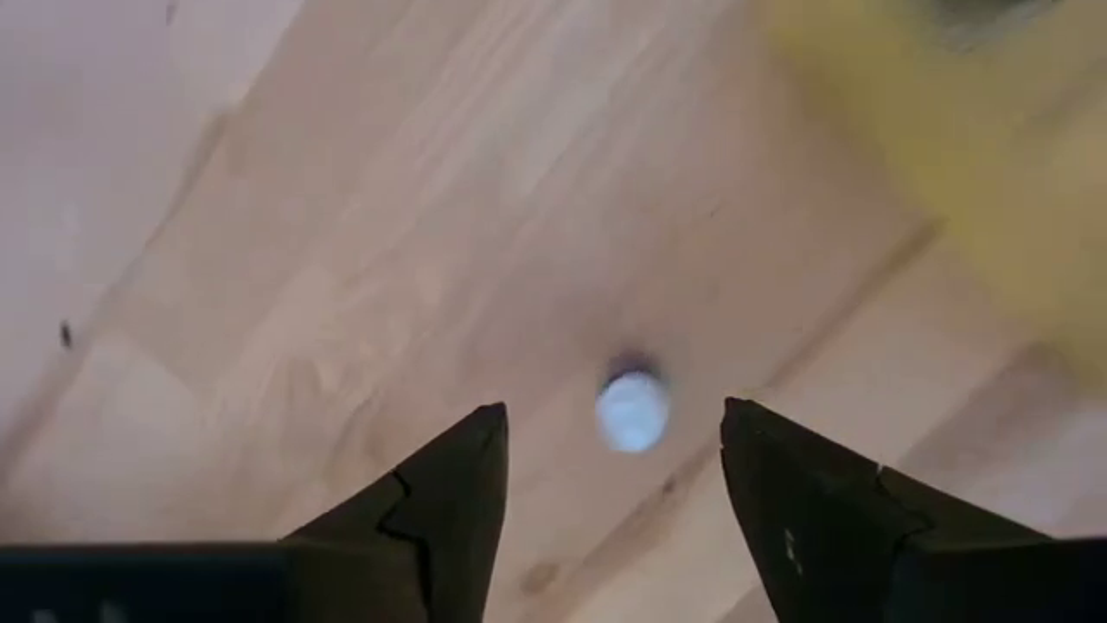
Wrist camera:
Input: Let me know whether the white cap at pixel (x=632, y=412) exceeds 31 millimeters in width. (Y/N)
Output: N
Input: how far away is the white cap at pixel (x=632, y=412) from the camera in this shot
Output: 5.8 inches, roughly.
